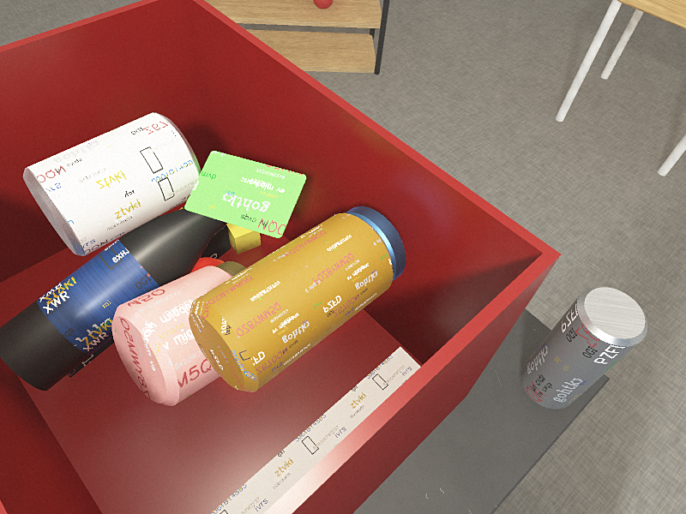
(1) need distance the can at pixel <583, 346> to the jar at pixel <296, 296>
No need to be exact. Don't use digits.
Solution: Twenty-three centimetres.
(2) need distance the card at pixel <246, 194> to point <92, 41>
No need to be exact. Don't use digits.
Solution: Nineteen centimetres.
(3) need distance point <383, 340> to point <383, 380>
No need to be exact. Don't use digits.
Solution: Eight centimetres.
(4) need distance point <35, 427> to point <36, 352>
No need to be exact. Don't use digits.
Solution: Six centimetres.
(5) need distance point <193, 138> to point <282, 414>
No need to be exact. Don't use digits.
Solution: Thirty-two centimetres.
(6) Depth order question: does the jar at pixel <296, 296> come after the can at pixel <583, 346> going away from the camera? Reply YES or NO.
Solution: NO.
(7) Tell me how far into the scene the card at pixel <246, 194> sits, measured from the camera. No need to be exact. Don't use digits.
Solution: Forty centimetres.
(8) How much distance separates the camera from point <383, 380>? No need to be exact. Don't use digits.
Solution: Forty-four centimetres.
